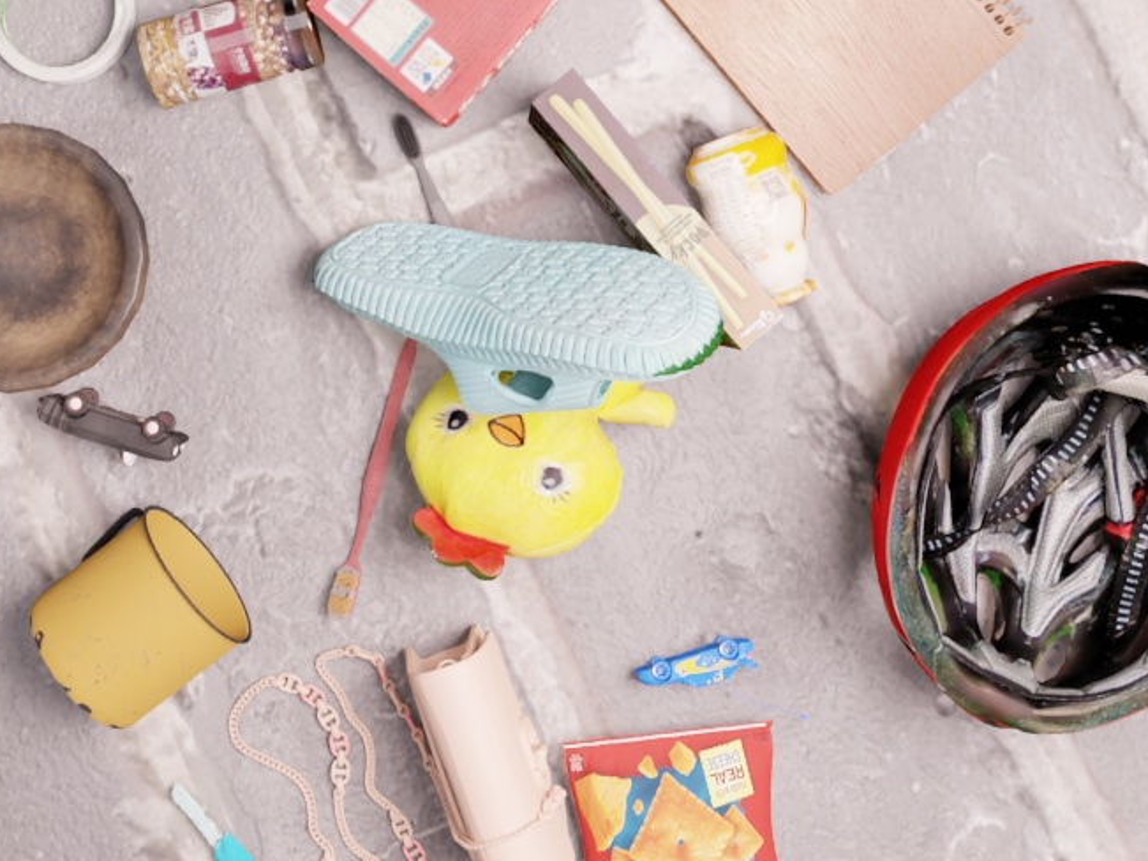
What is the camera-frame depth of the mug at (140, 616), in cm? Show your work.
Edges: (53, 677), (215, 556)
Real size across the view: about 12.3 cm
Size in the image = sqrt((215 - 53)^2 + (677 - 556)^2) = 202 px
Focal length: about 1620 px
Depth = focal length * real size / size in the image = 1620 * 12.3 / 202 = 98.6 cm
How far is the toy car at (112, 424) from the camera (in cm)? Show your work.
Edges: (39, 399), (184, 445)
Real size across the view: about 9.4 cm
Size in the image = sqrt((184 - 39)^2 + (445 - 399)^2) = 152 px
Depth = focal length * real size / size in the image = 1620 * 9.4 / 152 = 100.2 cm
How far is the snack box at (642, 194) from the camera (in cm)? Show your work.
Edges: (546, 91), (762, 336)
Real size across the view: about 19.6 cm
Size in the image = sqrt((762 - 546)^2 + (336 - 91)^2) = 327 px
Depth = focal length * real size / size in the image = 1620 * 19.6 / 327 = 97.1 cm
